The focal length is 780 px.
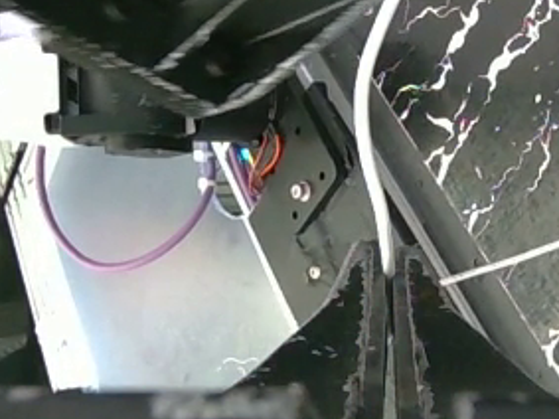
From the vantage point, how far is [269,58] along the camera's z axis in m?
0.191

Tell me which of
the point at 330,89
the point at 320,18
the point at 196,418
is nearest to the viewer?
the point at 196,418

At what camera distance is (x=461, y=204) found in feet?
1.371

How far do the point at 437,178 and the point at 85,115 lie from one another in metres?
0.202

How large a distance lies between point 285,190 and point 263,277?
0.073m

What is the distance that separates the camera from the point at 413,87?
44.4 cm

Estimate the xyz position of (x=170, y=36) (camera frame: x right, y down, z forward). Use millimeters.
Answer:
(-25, -41, 184)

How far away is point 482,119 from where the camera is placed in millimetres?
401

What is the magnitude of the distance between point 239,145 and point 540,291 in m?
0.288

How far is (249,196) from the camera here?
0.584 metres

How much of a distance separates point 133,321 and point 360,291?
671 millimetres

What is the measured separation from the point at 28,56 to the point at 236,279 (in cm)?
23.2

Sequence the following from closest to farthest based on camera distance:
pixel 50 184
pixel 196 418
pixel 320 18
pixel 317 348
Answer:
pixel 196 418, pixel 317 348, pixel 320 18, pixel 50 184

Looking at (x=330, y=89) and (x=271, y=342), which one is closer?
(x=330, y=89)

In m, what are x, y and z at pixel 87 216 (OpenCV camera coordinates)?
(-0.196, 0.006, 0.849)

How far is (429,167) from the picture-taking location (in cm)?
43.6

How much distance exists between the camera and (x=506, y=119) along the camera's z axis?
388mm

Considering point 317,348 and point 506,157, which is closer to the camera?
point 317,348

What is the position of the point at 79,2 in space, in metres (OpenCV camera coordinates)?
(-0.042, -0.044, 0.170)

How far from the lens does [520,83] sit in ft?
1.244

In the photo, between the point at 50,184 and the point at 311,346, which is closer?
the point at 311,346

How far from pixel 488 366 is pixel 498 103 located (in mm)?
328

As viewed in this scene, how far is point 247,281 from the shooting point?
593mm
